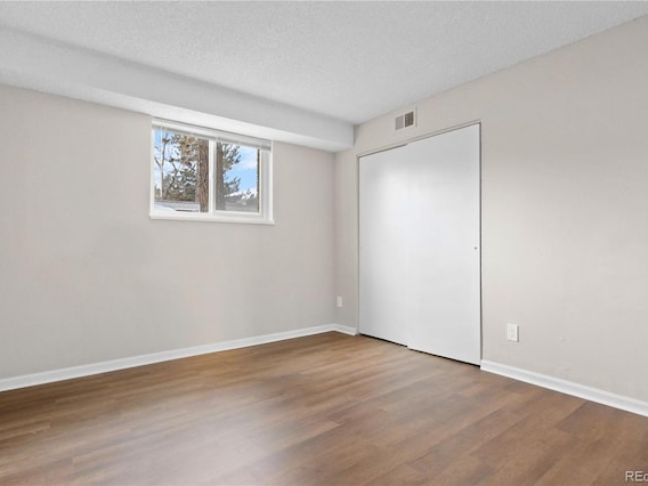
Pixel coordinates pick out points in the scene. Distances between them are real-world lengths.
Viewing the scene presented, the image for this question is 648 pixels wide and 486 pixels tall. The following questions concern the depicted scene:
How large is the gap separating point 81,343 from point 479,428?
303 cm

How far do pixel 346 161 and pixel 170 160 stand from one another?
2.06m

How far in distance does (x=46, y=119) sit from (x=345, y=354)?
322 cm

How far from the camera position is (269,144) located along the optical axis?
425 cm

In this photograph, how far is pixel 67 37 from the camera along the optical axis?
8.54ft

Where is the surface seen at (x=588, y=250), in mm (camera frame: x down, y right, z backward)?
(51, 1837, -2525)

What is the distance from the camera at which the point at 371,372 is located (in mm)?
3100

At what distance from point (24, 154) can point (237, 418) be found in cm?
253

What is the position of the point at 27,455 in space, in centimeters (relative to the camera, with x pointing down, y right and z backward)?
(107, -148, -190)

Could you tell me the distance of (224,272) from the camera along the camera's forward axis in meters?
3.87

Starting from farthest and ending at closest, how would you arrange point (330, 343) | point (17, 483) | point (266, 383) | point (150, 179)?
1. point (330, 343)
2. point (150, 179)
3. point (266, 383)
4. point (17, 483)

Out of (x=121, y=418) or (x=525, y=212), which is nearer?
(x=121, y=418)

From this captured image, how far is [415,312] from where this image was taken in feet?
12.3

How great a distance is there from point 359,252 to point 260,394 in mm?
2268

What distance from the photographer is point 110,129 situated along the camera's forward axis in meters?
3.23

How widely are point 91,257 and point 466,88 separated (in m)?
3.55

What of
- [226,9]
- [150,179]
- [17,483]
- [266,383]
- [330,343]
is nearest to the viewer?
[17,483]

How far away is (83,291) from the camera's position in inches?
122

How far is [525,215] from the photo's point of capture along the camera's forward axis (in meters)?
2.88

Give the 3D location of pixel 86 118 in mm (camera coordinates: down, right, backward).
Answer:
(-1032, -1960, -3115)

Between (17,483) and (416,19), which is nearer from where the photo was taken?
(17,483)

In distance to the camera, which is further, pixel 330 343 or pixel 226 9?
pixel 330 343

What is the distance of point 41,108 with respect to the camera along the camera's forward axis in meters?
2.94
